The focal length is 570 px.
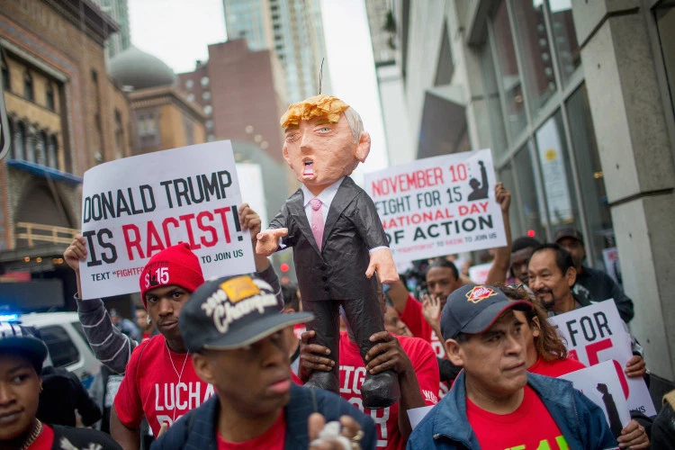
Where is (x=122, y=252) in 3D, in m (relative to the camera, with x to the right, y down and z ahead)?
(-1.35, 0.17, 3.58)

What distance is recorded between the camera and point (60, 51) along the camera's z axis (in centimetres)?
1928

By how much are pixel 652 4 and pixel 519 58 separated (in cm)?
408

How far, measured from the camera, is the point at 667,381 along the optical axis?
443 centimetres

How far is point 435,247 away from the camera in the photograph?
198 inches

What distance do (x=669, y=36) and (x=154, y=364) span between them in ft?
14.7

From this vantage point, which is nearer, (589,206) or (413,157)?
(589,206)

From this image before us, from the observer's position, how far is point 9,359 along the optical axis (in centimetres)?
216

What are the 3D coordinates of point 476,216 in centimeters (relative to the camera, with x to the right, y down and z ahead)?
(119, -7, 488)

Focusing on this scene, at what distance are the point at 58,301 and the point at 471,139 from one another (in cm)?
857

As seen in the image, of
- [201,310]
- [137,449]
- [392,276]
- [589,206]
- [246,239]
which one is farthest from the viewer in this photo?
[589,206]

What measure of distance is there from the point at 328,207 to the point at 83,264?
1.85 metres

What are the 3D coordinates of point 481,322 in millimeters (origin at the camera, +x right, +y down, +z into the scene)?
(581, 395, 2301)

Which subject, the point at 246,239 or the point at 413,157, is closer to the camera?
the point at 246,239

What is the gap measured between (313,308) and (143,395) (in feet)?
3.24

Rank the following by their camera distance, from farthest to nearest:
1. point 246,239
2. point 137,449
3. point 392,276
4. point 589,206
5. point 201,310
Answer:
point 589,206, point 246,239, point 137,449, point 392,276, point 201,310

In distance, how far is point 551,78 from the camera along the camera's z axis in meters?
7.45

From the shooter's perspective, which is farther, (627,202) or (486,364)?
(627,202)

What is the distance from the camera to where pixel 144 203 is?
11.9 ft

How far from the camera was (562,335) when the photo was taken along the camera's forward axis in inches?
128

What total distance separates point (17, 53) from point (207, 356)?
17.5m

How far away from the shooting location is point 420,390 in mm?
2777

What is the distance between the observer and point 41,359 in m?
2.29
